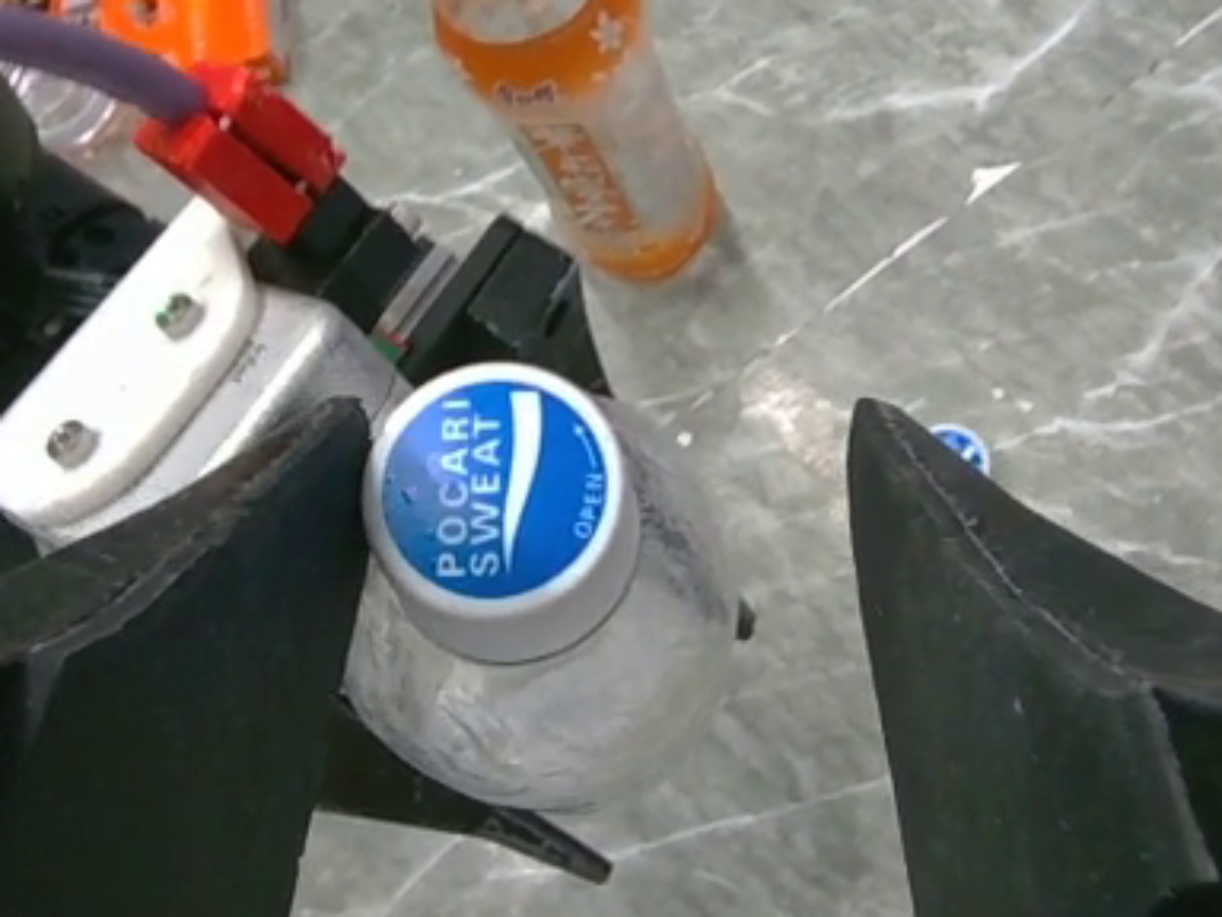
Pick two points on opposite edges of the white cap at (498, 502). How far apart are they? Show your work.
Real size ≈ 3.3 cm
Opposite edges: (455, 374), (549, 655)
Apparent size = √((549 − 455)² + (655 − 374)²) = 296 px
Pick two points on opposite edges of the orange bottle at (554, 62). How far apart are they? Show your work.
Real size ≈ 5.5 cm
Opposite edges: (481, 99), (641, 19)
Apparent size = √((641 − 481)² + (99 − 19)²) = 179 px
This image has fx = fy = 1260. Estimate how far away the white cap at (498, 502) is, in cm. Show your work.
Distance from the camera = focal length × real size ÷ apparent size = 1260 × 3.3 ÷ 296 = 14.0 cm
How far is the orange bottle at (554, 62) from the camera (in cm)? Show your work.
Distance from the camera = focal length × real size ÷ apparent size = 1260 × 5.5 ÷ 179 = 38.7 cm
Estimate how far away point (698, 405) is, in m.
0.498
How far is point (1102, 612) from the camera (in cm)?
8.4
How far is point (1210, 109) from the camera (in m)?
0.498
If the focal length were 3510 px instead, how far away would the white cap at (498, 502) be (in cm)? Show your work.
Distance from the camera = focal length × real size ÷ apparent size = 3510 × 3.3 ÷ 296 = 39.1 cm
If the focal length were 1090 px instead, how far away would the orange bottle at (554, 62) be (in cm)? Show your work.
Distance from the camera = focal length × real size ÷ apparent size = 1090 × 5.5 ÷ 179 = 33.5 cm
